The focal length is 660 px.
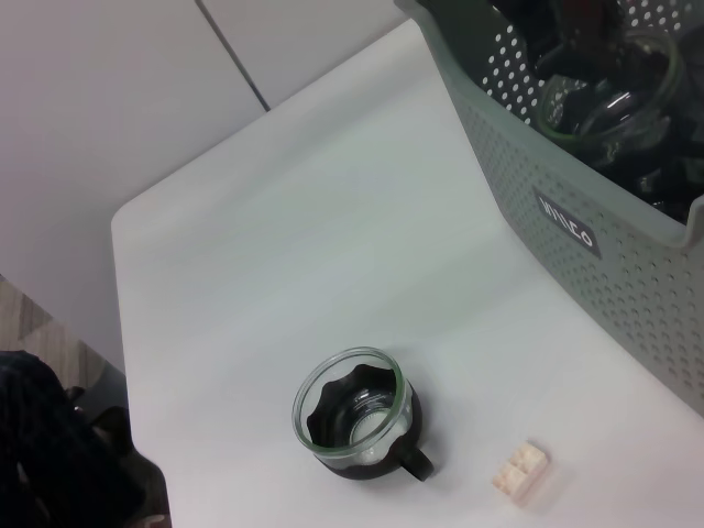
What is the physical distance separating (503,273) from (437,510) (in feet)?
0.578

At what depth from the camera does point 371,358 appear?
16.98 inches

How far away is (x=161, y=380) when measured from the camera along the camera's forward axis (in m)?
0.573

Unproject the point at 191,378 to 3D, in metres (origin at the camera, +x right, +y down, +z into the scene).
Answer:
(-0.139, 0.093, 0.556)

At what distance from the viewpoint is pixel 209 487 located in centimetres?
47.0

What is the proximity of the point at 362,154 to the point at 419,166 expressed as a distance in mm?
79

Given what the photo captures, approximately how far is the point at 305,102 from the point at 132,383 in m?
0.387

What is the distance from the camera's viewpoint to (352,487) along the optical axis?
41.8 cm

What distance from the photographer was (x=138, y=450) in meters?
0.529

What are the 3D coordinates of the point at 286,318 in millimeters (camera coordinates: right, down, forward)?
(-60, 42, 552)

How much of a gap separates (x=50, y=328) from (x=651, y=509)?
8.057ft

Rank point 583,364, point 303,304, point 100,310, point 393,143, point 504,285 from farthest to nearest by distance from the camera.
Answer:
point 100,310
point 393,143
point 303,304
point 504,285
point 583,364

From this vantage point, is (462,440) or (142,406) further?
(142,406)

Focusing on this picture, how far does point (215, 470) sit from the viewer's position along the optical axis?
479mm

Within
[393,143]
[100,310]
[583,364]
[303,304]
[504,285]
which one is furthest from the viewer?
[100,310]

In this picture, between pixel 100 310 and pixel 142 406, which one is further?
pixel 100 310

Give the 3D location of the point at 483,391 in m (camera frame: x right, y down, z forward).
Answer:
(0.079, 0.078, 0.423)

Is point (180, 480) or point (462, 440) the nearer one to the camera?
point (462, 440)

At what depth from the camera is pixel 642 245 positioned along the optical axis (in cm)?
27.8

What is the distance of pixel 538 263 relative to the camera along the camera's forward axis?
1.544 feet

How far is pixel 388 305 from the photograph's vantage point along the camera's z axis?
20.08 inches

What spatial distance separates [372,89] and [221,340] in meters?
0.339

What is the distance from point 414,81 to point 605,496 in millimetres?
488
